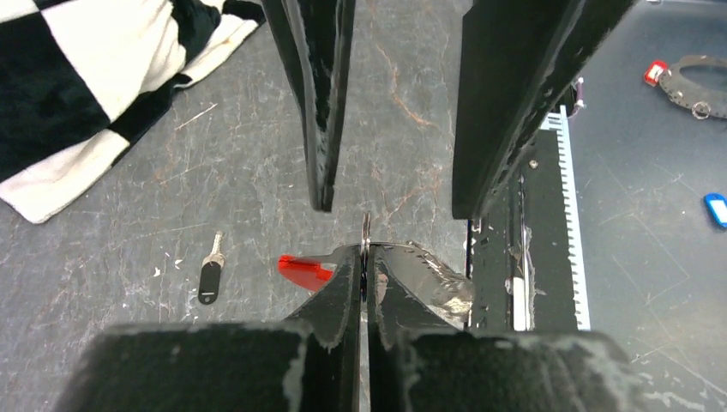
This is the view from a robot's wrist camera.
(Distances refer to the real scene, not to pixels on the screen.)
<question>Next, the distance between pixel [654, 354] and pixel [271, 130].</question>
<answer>0.517 m</answer>
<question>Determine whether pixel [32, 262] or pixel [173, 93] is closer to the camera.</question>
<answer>pixel [32, 262]</answer>
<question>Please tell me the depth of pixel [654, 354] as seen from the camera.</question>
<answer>0.373 m</answer>
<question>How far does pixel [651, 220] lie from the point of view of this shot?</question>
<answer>0.443 m</answer>
